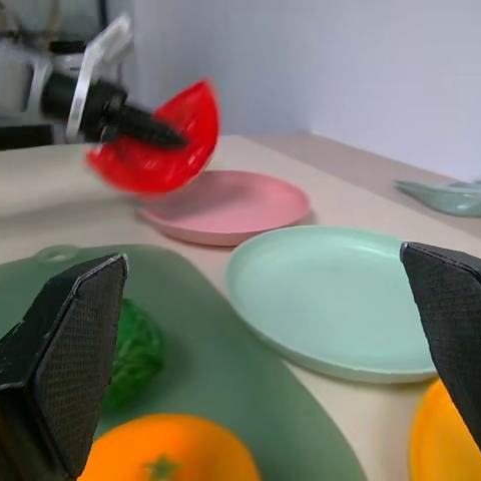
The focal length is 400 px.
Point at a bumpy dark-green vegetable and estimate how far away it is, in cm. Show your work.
Pixel: (140, 343)
Opposite edges: (130, 400), (146, 312)
Size in the image = sqrt((146 - 130)**2 + (400 - 312)**2) = 89 px
Actual size ~ 4.4 cm
Distance from the camera = focal length * actual size / size in the image = 400 * 4.4 / 89 = 19.8 cm
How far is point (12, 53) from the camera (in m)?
0.343
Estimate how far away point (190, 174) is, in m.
0.409
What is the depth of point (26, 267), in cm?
33.7
